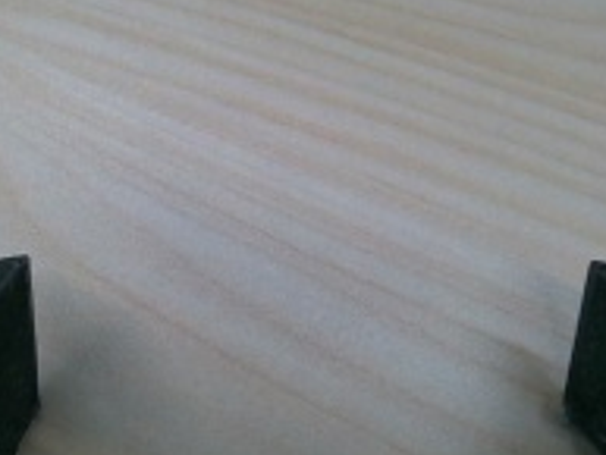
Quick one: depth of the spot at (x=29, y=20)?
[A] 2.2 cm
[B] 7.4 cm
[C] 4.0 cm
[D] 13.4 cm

D

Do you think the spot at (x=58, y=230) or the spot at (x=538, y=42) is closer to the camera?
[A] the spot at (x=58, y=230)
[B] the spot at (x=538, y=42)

A

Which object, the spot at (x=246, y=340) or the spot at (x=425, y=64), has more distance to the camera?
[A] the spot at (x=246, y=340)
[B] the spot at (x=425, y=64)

B

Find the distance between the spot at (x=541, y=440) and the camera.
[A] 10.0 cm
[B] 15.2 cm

A

